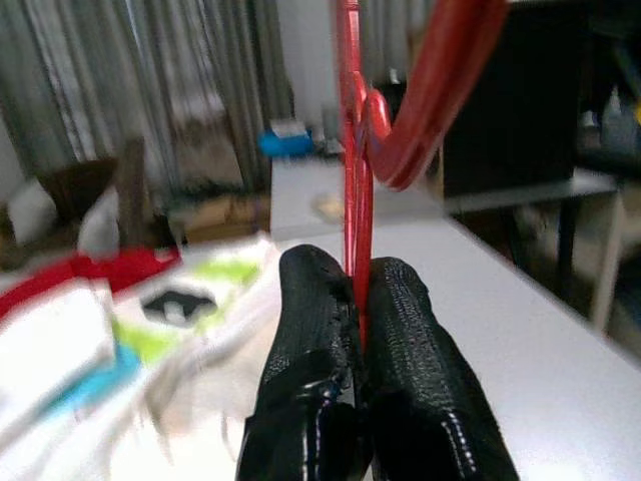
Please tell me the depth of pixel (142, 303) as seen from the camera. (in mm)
Its depth is about 464 mm.
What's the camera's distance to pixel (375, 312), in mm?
It's about 74 mm away.
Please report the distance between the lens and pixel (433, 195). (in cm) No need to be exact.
About 91 cm from the camera.
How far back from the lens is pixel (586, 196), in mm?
Close to 869 mm.
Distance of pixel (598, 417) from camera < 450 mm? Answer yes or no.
Yes
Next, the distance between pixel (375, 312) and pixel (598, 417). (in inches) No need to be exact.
Roughly 13 in.
